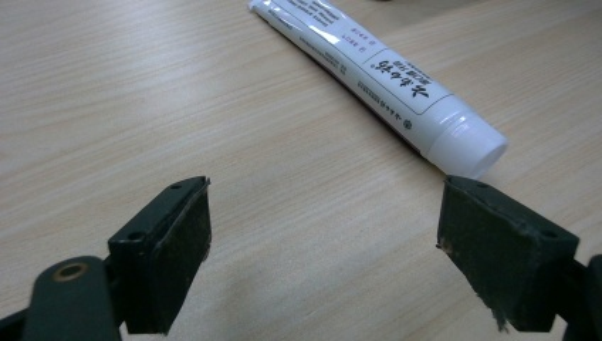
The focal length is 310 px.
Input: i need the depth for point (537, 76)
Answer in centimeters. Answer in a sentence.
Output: Measured from the camera, point (537, 76) is 19.6 cm away.
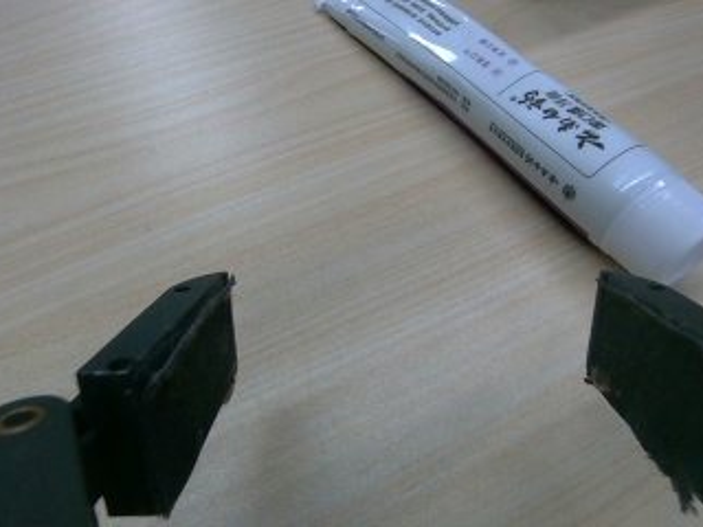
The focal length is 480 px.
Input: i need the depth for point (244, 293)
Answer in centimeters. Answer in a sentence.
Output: Measured from the camera, point (244, 293) is 14.3 cm away.
